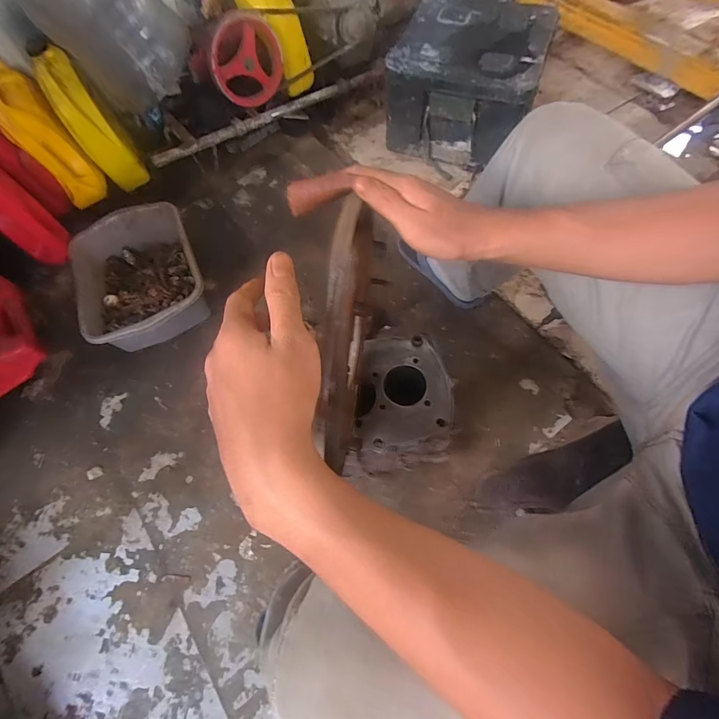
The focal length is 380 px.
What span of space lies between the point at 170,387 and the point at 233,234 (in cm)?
46.0

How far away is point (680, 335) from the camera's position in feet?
1.22

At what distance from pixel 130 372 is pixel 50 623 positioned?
47.4 centimetres

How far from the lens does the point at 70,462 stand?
782 millimetres

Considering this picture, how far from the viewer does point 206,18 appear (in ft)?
3.17

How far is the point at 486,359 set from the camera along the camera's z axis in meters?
0.83

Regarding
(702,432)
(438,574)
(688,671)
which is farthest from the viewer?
(702,432)

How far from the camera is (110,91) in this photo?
92.2 cm

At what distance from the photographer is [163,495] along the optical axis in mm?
750

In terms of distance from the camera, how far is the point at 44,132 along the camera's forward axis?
89.3cm

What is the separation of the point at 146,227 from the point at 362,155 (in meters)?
0.64

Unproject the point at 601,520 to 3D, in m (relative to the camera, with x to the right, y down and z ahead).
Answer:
(0.209, 0.139, 0.332)

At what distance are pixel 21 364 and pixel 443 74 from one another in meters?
1.17

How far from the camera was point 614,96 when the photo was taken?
1.19m

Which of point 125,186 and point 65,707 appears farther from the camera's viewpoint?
point 125,186

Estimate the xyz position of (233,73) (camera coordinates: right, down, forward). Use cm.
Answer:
(-31.2, -71.1, 95.1)

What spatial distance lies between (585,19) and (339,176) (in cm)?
137.1

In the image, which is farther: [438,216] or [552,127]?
[552,127]

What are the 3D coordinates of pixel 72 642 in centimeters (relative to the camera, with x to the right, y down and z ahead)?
(-48.6, 48.0, 64.9)

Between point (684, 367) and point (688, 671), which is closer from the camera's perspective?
point (688, 671)

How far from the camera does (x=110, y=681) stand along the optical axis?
0.63 metres

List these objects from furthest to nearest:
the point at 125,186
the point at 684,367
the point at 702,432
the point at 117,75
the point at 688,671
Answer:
the point at 125,186
the point at 117,75
the point at 684,367
the point at 702,432
the point at 688,671

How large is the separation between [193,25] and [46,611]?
1348 mm
